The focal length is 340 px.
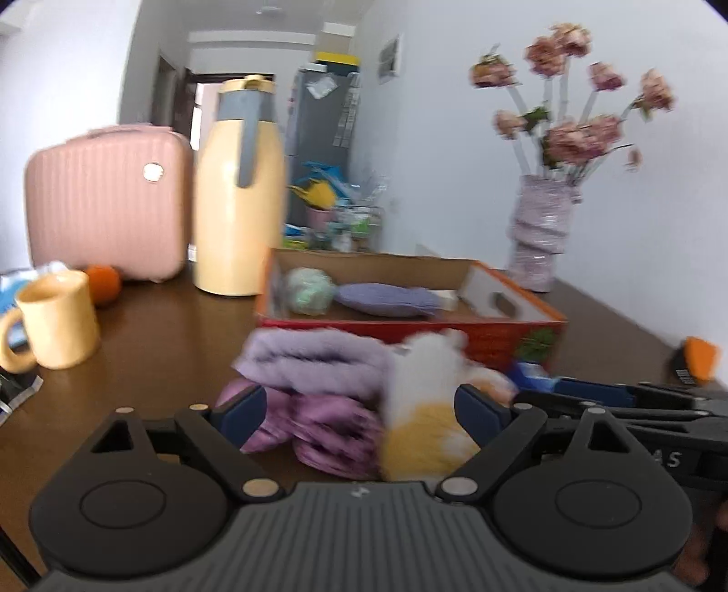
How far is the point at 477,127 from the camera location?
46.00 inches

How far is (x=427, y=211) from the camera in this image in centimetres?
159.6

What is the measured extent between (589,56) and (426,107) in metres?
1.065

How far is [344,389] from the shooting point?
21.9cm

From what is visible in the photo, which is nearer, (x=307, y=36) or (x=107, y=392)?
(x=107, y=392)

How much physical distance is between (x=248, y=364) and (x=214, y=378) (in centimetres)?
9.9

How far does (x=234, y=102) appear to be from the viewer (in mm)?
375

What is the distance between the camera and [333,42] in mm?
2888

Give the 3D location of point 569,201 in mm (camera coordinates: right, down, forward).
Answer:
(426, -212, 582)

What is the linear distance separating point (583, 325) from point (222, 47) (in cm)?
498.7

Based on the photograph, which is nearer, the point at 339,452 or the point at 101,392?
the point at 339,452

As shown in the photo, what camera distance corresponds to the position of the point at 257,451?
0.222 meters

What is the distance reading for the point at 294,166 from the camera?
2867mm

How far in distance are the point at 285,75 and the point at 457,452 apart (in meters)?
4.891

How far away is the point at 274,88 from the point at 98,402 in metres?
0.454

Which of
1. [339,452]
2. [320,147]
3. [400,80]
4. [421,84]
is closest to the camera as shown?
[339,452]

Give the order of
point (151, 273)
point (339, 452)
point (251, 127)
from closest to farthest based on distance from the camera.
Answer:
point (339, 452) < point (251, 127) < point (151, 273)

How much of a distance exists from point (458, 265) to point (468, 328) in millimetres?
252

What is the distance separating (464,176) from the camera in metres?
1.295

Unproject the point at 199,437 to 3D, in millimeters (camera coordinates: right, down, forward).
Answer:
(-40, 33, 73)

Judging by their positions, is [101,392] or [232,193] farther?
[232,193]

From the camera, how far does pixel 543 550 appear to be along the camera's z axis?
37 mm

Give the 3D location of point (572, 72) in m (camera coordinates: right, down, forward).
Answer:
(0.594, -0.656, 0.654)
